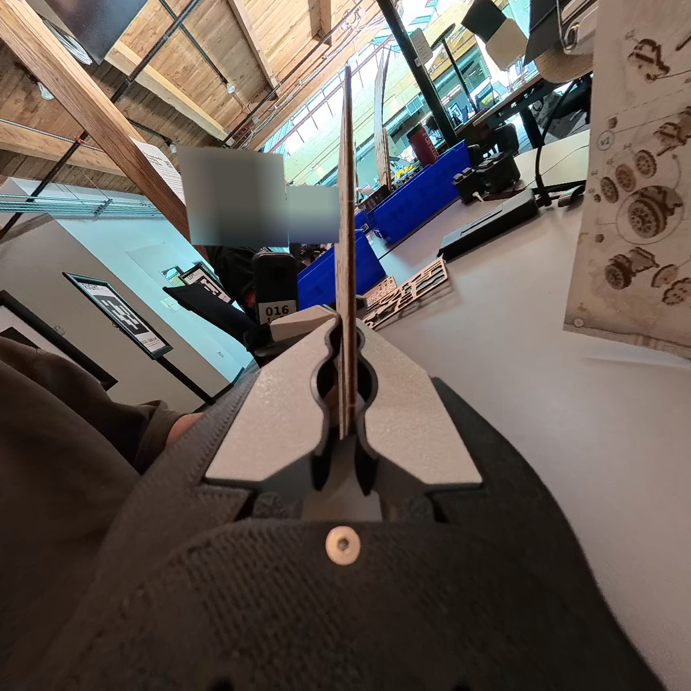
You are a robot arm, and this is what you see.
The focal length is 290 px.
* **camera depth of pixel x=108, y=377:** 78 cm
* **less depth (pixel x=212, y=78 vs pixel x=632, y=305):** Pixel x=632, y=305
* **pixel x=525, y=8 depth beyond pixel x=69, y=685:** 382 cm
